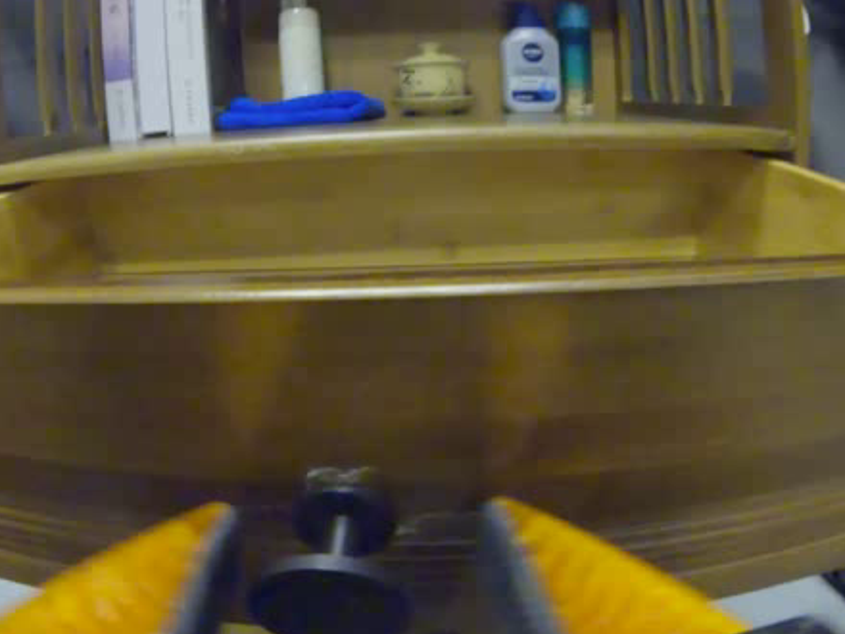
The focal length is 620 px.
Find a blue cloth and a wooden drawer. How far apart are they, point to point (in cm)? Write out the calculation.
Blue cloth: pixel (296, 112), depth ≈ 53.7 cm
Wooden drawer: pixel (390, 377), depth ≈ 13.7 cm
Offset in the image plane ≈ 20.1 cm
Depth offset = 53.7 - 13.7 = 40.0 cm
Straight-line distance = sqrt(offset in the image plane^2 + depth offset^2) = sqrt(20.1^2 + 40.0^2) = 44.8 cm
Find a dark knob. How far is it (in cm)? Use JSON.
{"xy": [335, 567], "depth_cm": 11.1}
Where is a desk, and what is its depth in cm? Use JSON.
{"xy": [390, 139], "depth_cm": 33.9}
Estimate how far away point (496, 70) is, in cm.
63.6
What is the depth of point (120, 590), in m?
0.094
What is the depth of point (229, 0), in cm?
57.1
